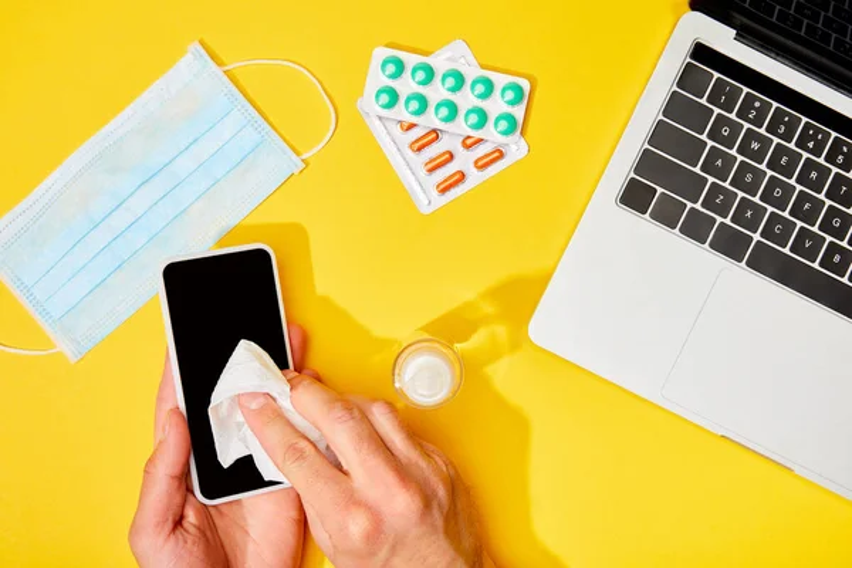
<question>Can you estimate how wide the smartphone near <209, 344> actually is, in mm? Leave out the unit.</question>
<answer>69</answer>
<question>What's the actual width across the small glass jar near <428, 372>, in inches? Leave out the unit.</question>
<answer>1.6</answer>
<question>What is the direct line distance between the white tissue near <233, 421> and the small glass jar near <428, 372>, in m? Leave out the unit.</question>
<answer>0.115</answer>
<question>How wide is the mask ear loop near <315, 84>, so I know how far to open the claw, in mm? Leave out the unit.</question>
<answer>49</answer>
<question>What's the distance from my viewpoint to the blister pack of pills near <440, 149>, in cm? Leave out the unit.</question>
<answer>60.5</answer>
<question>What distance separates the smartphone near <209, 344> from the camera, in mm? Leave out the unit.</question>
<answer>581</answer>
